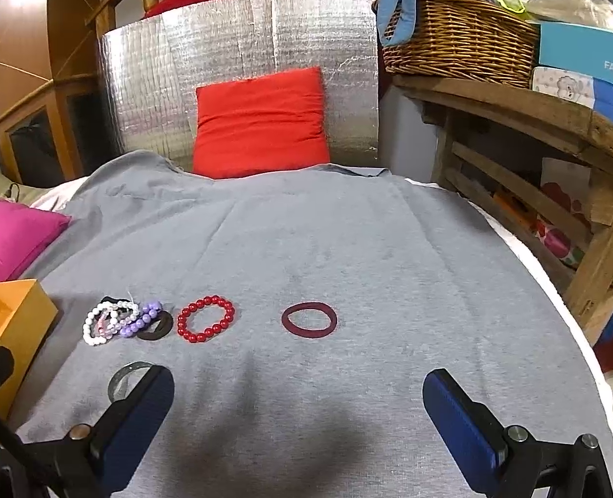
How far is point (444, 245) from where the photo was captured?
1.332 feet

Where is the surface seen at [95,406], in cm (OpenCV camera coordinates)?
(-20.2, 14.4, 20.4)

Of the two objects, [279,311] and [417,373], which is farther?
[279,311]

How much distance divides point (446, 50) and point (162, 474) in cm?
78.3

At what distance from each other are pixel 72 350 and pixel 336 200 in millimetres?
485

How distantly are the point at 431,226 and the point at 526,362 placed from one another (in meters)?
0.267

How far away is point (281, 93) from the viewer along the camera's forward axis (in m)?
0.838

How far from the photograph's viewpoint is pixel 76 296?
35.1 cm

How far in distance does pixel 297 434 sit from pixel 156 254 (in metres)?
0.350

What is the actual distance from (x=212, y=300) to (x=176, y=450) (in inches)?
6.83

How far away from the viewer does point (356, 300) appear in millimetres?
320

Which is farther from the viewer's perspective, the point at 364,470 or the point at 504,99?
the point at 504,99

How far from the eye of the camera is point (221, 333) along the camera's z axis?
0.285 meters

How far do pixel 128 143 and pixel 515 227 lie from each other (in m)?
1.322

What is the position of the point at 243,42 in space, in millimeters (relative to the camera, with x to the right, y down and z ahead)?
(-196, -690, 805)

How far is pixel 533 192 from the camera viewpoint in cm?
54.9

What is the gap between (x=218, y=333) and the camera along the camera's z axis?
0.284 metres

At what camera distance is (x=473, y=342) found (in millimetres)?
258

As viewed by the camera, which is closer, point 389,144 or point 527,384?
point 527,384

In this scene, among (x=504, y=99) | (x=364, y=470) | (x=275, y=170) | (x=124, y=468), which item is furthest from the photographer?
(x=275, y=170)

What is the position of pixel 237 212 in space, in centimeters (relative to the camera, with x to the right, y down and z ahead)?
(-12.2, -6.7, 52.5)

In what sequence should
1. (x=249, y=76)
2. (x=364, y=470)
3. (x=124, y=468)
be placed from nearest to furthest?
(x=124, y=468) < (x=364, y=470) < (x=249, y=76)

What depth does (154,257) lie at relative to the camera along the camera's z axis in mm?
419
